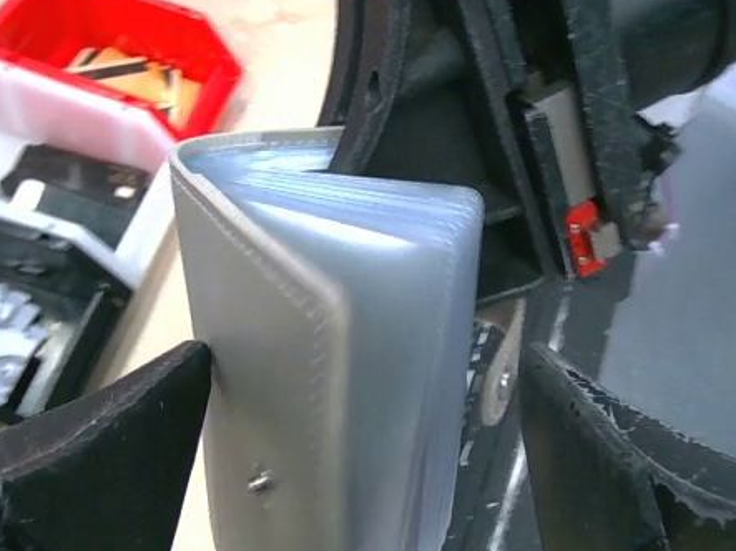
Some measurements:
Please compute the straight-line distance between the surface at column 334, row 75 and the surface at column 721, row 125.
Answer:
About 0.778 m
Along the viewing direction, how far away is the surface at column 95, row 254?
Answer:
About 0.452 m
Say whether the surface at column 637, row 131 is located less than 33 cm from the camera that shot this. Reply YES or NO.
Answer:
YES
